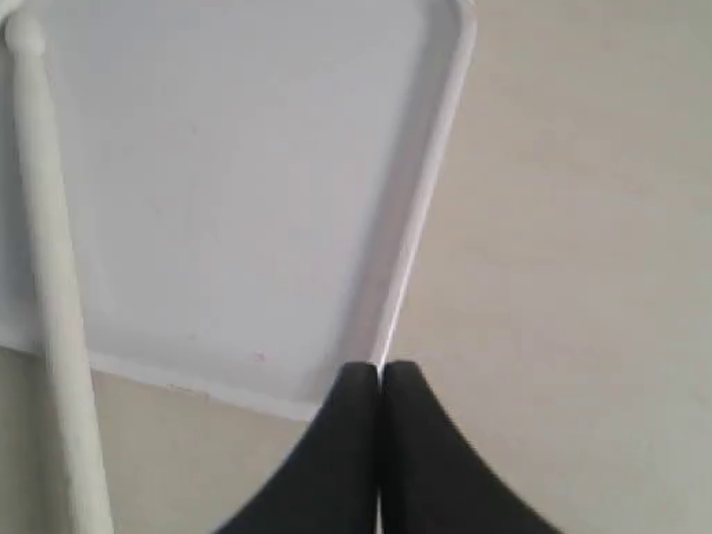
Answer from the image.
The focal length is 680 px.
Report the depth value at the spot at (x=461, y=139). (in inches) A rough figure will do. roughly 11 in
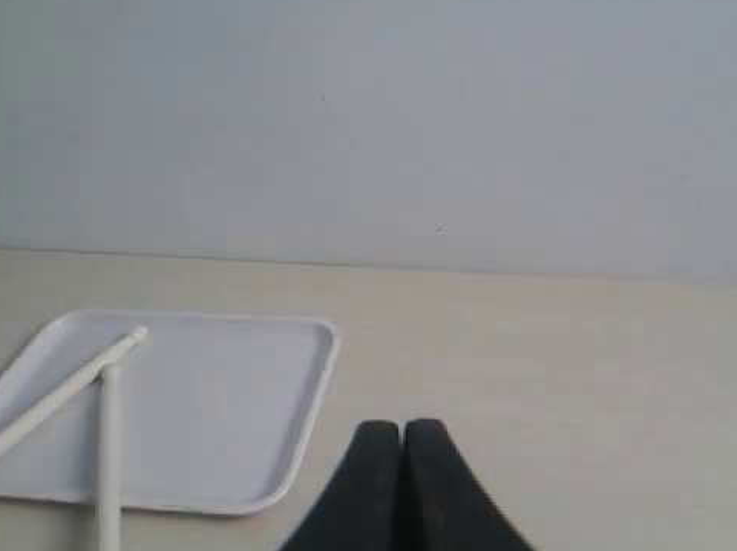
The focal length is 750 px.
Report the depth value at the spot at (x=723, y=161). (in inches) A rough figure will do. roughly 23 in
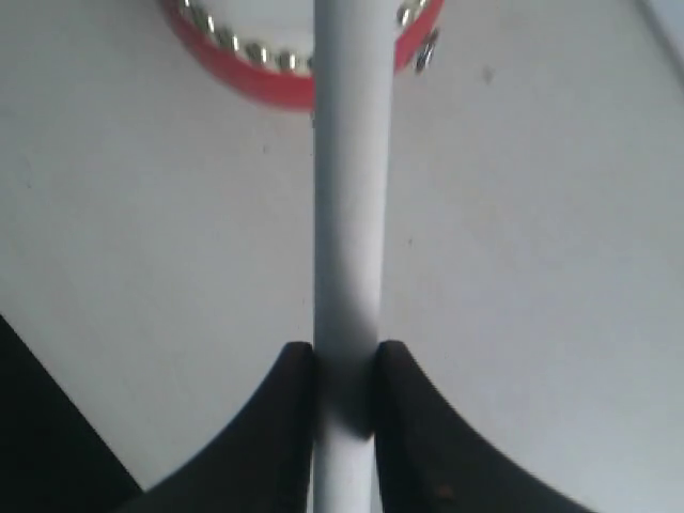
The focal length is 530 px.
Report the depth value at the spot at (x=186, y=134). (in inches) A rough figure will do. roughly 13 in
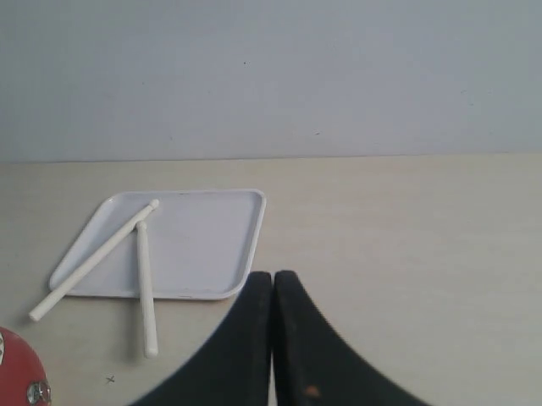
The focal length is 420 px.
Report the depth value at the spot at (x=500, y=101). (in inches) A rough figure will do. roughly 22 in
